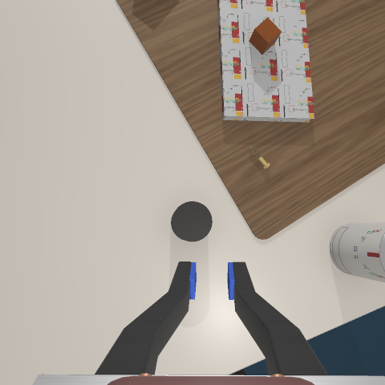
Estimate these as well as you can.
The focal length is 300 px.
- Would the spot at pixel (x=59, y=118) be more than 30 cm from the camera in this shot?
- Yes
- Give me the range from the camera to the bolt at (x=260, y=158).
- About 42.4 cm
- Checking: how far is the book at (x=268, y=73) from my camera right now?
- About 43.3 cm
